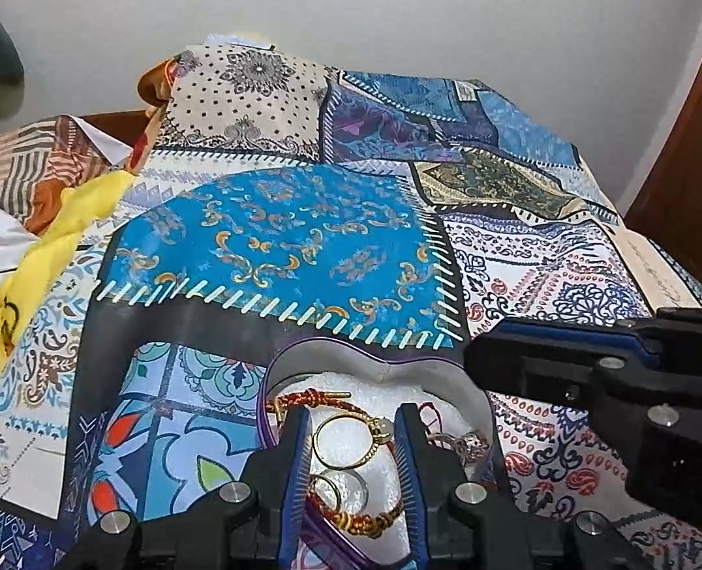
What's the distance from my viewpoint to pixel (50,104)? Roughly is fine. around 1.08 m
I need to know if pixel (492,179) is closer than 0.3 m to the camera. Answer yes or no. no
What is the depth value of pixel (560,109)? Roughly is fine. around 1.51 m
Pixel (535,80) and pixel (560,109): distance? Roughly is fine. around 0.21 m
